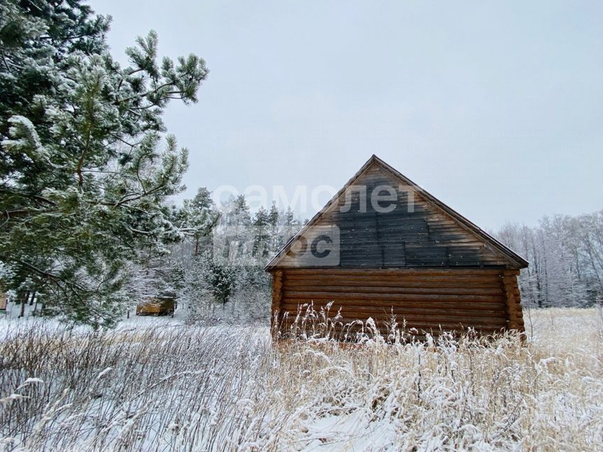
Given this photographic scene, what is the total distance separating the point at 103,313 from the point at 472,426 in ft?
17.5

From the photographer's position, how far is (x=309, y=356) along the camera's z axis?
4985mm

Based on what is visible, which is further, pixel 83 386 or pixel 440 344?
pixel 440 344

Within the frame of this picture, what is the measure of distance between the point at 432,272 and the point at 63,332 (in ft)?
26.9

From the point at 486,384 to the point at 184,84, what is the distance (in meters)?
5.67

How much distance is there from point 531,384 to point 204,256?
26.7 metres

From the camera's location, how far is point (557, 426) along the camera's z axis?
2.37m

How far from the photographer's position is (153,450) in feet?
8.55

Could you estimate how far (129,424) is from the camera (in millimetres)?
1727

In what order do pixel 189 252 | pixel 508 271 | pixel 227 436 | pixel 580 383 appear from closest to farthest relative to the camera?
pixel 227 436 → pixel 580 383 → pixel 508 271 → pixel 189 252

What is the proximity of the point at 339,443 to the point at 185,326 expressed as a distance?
5346 mm

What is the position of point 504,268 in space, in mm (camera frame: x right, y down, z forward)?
(5405, 1140, 7540)

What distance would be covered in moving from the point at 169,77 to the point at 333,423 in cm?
514

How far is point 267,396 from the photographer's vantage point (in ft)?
10.0

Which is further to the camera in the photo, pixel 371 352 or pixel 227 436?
pixel 371 352

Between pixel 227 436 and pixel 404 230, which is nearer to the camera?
pixel 227 436

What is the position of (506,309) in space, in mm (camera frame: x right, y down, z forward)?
(5407, 2206, 7462)

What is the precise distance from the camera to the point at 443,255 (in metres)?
8.09

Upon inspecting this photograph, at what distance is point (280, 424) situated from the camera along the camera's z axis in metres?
2.42

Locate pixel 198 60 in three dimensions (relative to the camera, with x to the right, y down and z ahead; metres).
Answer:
(-1.51, -2.45, 4.39)

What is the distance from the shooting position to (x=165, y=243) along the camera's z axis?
479 centimetres

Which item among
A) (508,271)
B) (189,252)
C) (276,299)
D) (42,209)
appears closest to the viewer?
(42,209)

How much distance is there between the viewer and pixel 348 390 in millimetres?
3723
